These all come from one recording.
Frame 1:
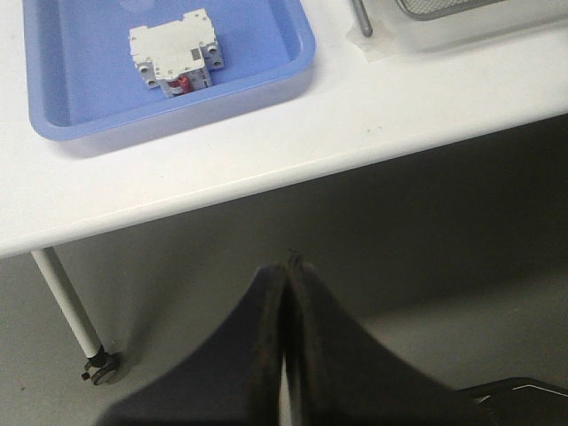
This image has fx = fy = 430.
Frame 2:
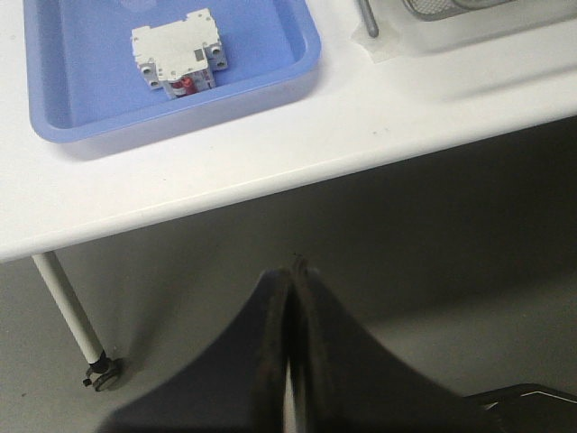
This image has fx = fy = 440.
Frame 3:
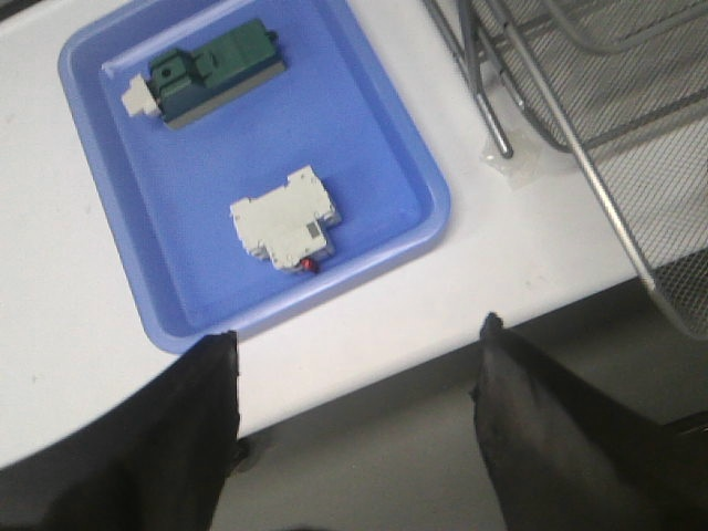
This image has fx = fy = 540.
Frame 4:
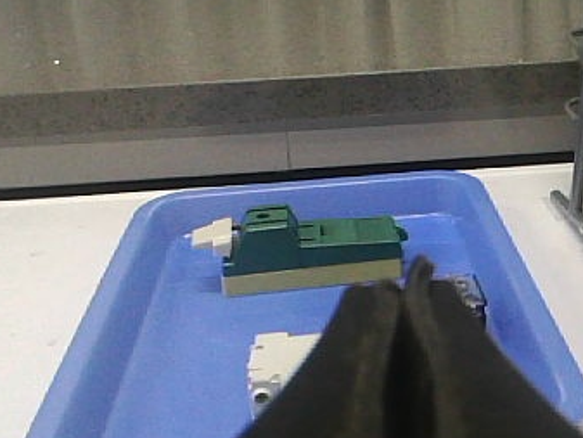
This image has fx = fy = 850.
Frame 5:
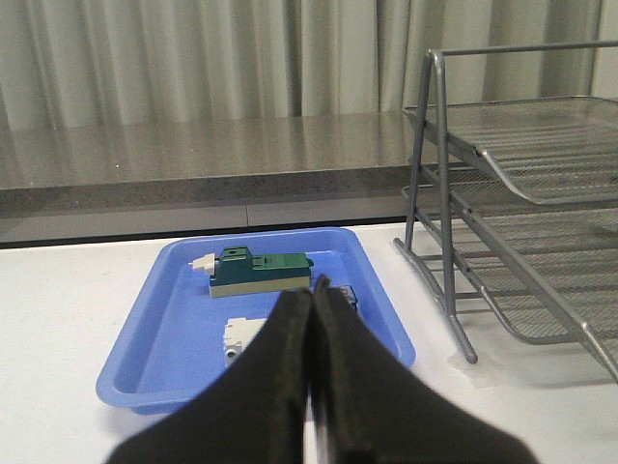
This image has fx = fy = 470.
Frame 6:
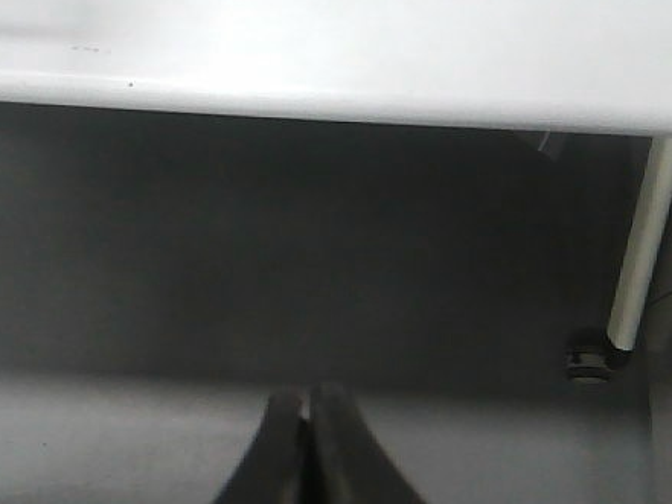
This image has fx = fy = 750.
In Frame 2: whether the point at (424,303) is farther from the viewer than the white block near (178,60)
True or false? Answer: True
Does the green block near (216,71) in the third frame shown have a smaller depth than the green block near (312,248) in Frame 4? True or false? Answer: True
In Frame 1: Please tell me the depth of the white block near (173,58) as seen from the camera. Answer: 15.0 inches
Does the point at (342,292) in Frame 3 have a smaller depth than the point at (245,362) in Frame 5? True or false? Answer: False
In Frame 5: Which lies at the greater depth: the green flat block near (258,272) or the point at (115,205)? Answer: The point at (115,205)
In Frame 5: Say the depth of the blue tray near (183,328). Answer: 19.5 inches
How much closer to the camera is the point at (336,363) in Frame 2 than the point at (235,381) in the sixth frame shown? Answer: 41.0 inches
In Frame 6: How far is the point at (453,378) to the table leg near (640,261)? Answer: 12.9 inches
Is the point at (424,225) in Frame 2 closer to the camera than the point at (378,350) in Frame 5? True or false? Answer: False
